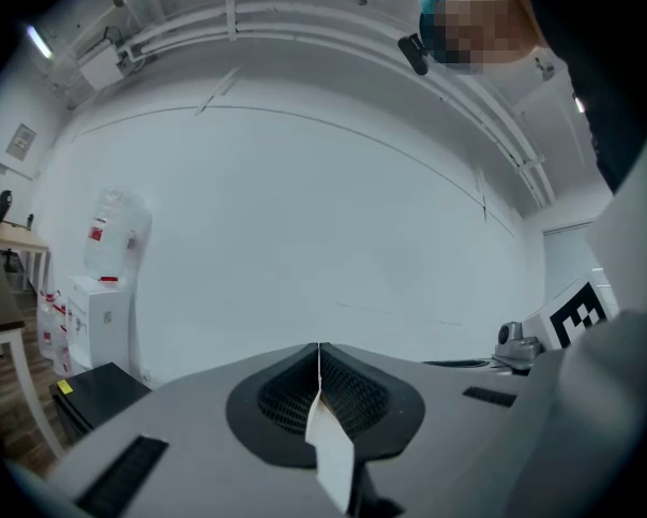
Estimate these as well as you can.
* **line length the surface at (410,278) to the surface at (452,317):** 50.1 cm
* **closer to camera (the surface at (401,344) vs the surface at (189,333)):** The surface at (189,333)
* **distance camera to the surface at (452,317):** 93.8 cm
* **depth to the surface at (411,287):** 88.9 cm
